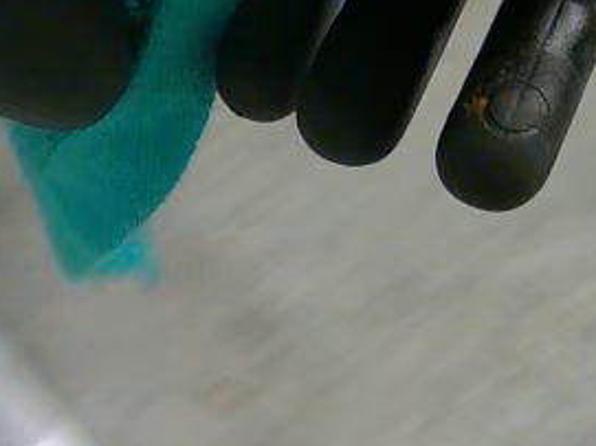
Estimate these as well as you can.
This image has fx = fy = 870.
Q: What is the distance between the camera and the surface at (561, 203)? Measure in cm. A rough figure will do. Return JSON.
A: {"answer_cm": 58}
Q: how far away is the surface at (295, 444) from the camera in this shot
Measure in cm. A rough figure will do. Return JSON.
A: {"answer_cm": 60}
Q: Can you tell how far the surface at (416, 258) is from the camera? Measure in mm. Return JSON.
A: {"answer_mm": 584}
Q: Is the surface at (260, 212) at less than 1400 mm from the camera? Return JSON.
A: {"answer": true}
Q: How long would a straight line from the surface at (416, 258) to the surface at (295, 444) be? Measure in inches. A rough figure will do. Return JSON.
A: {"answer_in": 6}
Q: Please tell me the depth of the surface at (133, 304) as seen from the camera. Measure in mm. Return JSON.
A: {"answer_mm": 598}
